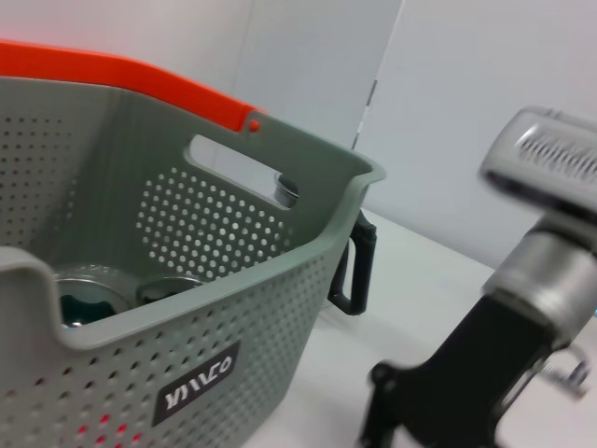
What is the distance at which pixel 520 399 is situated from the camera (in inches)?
21.57

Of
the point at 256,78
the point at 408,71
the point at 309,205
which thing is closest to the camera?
the point at 309,205

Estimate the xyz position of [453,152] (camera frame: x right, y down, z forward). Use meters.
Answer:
(0.260, -0.121, 0.921)

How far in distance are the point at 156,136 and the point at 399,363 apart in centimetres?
30.4

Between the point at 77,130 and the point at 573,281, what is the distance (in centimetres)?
36.6

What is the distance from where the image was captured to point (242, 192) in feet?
1.512

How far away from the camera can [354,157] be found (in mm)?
400

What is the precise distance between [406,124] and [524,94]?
0.183m

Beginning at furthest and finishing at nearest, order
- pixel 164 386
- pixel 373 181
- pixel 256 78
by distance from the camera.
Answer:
pixel 256 78, pixel 373 181, pixel 164 386

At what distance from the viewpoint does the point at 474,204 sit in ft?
3.026

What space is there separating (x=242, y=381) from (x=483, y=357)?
0.133 metres

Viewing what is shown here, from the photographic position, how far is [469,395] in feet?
1.000

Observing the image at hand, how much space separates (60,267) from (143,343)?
31.1 cm

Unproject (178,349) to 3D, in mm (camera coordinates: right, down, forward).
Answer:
(-48, 51, 239)

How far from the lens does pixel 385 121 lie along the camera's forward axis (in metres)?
0.961

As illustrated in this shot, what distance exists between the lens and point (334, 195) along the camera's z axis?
1.359ft

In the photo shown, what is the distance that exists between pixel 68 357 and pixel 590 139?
0.268 m

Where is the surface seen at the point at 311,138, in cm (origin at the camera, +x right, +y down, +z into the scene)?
(1.4, -6.6, 41.9)

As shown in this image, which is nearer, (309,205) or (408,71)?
(309,205)

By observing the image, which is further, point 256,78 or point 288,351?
point 256,78

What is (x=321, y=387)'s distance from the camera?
46.7cm

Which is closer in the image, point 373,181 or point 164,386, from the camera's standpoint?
point 164,386

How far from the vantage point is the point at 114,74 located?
17.91 inches
